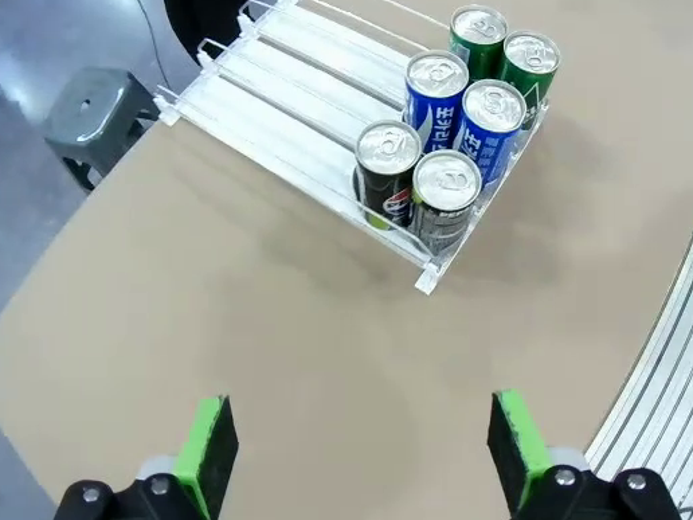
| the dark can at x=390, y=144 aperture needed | 4 cm |
